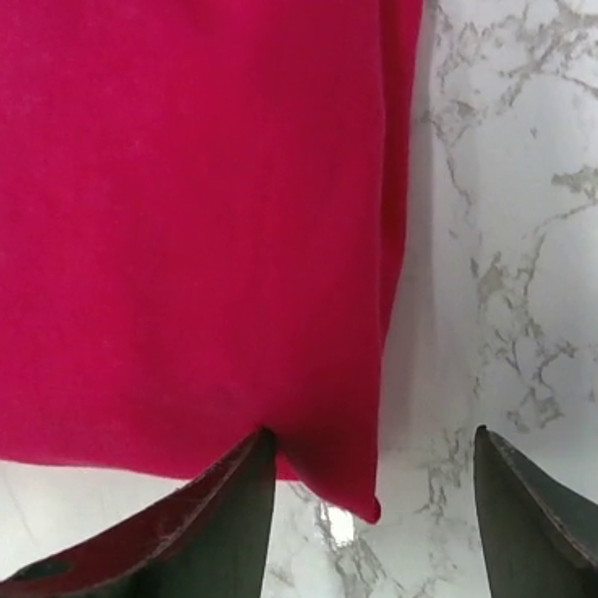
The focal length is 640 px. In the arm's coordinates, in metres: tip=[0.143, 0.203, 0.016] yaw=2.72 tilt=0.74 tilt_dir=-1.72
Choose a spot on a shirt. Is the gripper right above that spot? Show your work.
Shirt: pixel (127, 211)
Spot straight below the gripper: (375, 444)
Gap right in the image ≈ -0.060 m
Gap up in the image ≈ 0.055 m
Image right, in the arm's axes = (cos(yaw), sin(yaw)) = (cos(2.72), sin(2.72)) = (-0.912, 0.409)
Image up, in the arm's axes = (-sin(yaw), cos(yaw)) = (-0.409, -0.912)
Move = gap right · image right + gap up · image up = -0.060 · (-0.912, 0.409) + 0.055 · (-0.409, -0.912) = (0.032, -0.075) m
Target = tip + move = (0.143, 0.203) + (0.032, -0.075) = (0.175, 0.128) m
Length of the move = √(0.032² + (-0.075)²) = 0.082 m
Lined up (within 0.02 m)? 0.082 ≥ 0.02, so no
